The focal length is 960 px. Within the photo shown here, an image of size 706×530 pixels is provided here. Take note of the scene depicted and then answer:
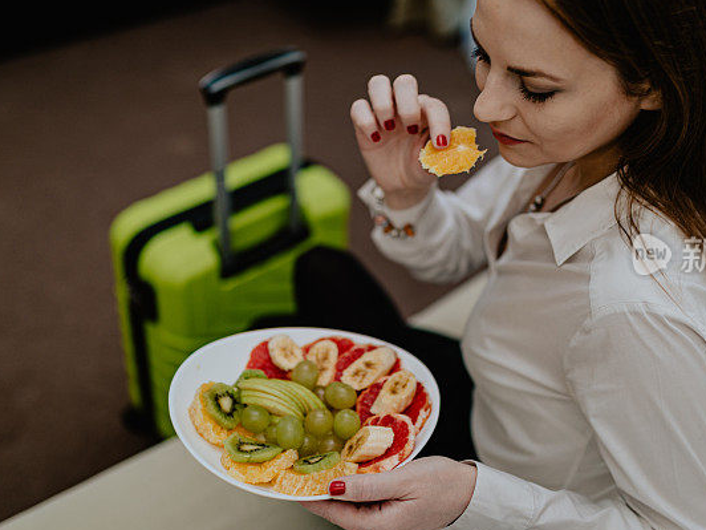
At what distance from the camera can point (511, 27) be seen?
999 millimetres

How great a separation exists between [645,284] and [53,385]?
5.09 feet

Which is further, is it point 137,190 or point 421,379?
point 137,190

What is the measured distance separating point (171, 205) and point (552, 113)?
99cm

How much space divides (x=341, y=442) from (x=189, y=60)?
2.25m

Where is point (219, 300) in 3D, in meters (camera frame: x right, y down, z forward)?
(-0.25, 0.07, 1.83)

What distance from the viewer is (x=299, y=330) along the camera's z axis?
1351 millimetres

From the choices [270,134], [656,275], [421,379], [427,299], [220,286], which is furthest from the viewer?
[270,134]

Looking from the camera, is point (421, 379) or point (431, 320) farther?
point (431, 320)

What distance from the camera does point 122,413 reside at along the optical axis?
217cm

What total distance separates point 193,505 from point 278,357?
36cm

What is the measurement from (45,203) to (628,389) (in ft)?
6.63

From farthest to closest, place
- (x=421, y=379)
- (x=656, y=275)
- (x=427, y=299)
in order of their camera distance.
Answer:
(x=427, y=299) → (x=421, y=379) → (x=656, y=275)

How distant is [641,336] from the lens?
103 centimetres

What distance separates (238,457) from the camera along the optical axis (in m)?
1.13

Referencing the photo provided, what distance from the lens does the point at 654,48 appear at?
98 cm

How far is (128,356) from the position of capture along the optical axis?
2.01m

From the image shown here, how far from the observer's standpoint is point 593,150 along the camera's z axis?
119 centimetres

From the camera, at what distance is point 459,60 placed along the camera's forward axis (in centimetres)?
340

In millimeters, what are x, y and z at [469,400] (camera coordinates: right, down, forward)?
(189, 220, 1547)

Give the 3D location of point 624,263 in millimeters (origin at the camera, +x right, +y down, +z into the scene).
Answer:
(317, -2, 1102)

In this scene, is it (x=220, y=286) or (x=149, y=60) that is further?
(x=149, y=60)

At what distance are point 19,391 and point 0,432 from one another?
0.38ft
